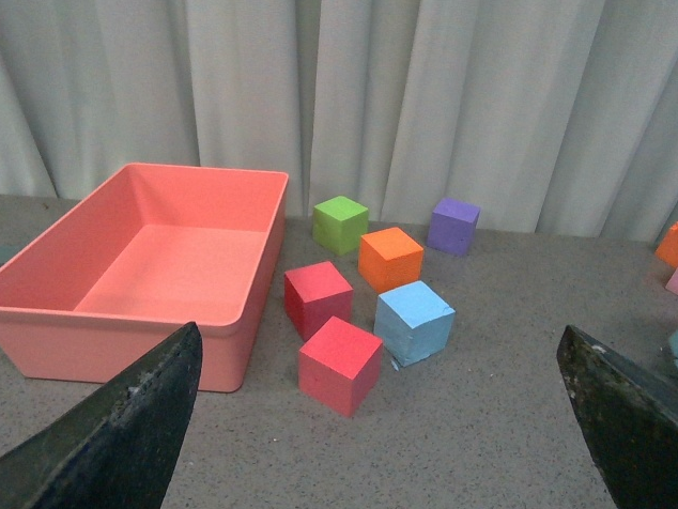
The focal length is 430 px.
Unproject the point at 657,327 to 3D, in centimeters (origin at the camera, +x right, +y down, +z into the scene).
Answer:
(41.0, 9.4, 54.4)

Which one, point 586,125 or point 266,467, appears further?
point 586,125

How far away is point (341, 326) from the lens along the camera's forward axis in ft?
1.390

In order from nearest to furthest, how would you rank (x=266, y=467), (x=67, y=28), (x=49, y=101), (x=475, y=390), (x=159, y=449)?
(x=159, y=449) < (x=266, y=467) < (x=475, y=390) < (x=67, y=28) < (x=49, y=101)

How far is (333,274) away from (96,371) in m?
0.260

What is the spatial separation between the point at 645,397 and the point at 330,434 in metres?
0.348

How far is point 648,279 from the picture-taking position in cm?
63.6

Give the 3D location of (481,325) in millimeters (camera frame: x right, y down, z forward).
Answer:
(177, 88, 526)

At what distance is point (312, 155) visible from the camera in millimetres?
664

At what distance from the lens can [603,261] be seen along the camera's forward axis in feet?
2.206

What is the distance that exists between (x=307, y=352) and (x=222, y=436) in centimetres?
10.6

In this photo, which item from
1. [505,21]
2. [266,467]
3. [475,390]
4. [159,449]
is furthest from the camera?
[505,21]

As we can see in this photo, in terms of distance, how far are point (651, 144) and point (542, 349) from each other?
40.3 cm

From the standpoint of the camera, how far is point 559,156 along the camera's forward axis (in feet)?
2.227

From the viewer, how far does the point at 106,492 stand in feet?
0.214

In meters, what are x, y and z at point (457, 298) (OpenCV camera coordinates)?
(0.158, 0.059, 0.569)

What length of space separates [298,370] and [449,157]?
424 mm

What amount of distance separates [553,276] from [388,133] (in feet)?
1.078

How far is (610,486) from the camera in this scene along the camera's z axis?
0.271 ft

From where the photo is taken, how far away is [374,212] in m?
0.741

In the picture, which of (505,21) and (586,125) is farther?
(586,125)

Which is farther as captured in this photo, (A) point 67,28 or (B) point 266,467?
(A) point 67,28

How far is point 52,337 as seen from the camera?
37.6cm
